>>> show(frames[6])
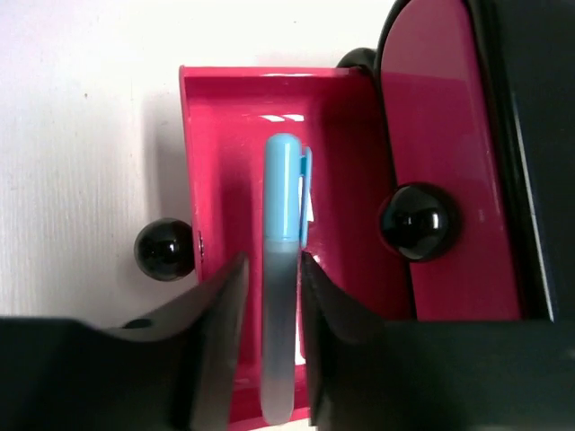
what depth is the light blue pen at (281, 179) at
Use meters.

0.134 m

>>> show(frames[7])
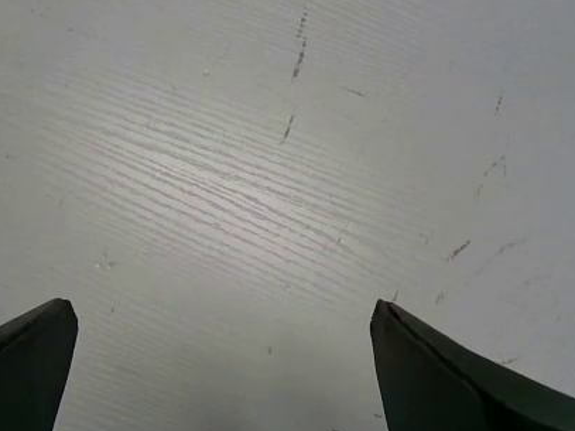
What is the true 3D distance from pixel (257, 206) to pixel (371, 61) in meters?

0.097 m

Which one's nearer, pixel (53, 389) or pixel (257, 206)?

Pixel (53, 389)

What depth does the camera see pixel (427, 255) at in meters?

0.285 m

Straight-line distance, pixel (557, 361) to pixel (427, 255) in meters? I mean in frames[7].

0.083 m

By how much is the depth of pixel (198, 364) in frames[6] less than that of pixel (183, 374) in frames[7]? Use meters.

0.202 m

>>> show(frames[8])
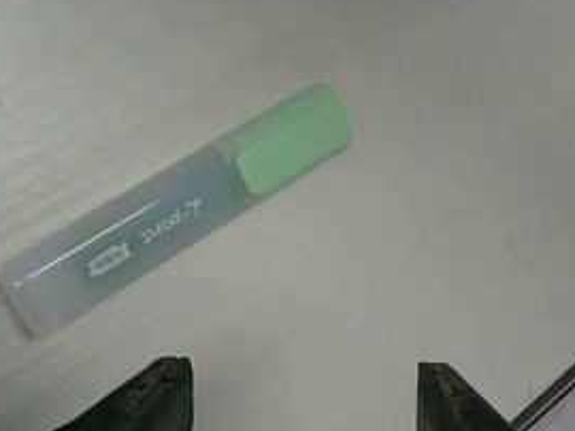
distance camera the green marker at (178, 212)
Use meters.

0.245 m

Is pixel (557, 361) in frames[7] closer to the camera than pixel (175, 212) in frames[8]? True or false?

False

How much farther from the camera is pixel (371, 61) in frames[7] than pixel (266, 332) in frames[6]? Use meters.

0.158 m

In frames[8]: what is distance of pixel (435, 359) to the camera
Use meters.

0.313 m

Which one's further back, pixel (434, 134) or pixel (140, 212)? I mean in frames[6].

Pixel (140, 212)

